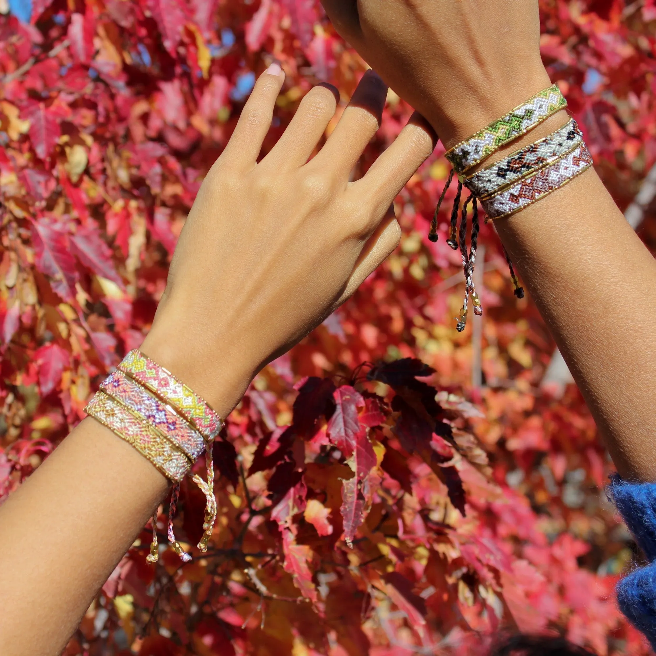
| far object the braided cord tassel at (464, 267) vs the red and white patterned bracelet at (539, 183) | braided cord tassel |
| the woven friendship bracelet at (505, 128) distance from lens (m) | 0.426 |
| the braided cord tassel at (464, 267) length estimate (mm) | 73 |
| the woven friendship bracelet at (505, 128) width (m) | 0.012 |
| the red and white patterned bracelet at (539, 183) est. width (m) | 0.011 |
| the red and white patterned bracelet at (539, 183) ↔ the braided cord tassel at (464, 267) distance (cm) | 8.2 |
